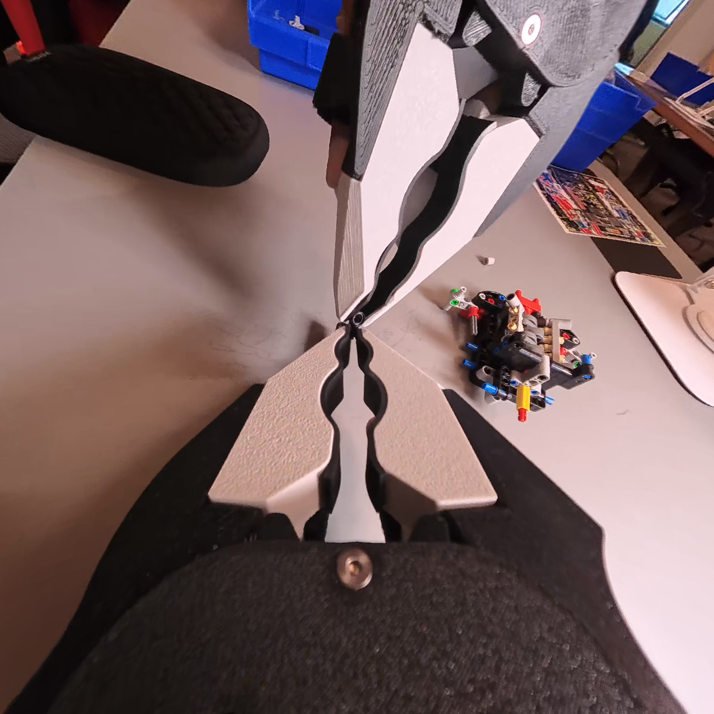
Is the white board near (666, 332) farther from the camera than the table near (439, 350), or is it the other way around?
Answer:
the white board
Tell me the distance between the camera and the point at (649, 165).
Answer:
around 1.658m
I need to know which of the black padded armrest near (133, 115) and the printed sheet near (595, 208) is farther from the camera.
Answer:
the printed sheet
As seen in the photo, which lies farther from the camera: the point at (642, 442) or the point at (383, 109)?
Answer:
the point at (642, 442)
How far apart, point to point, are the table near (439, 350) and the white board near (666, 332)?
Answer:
around 0.280m
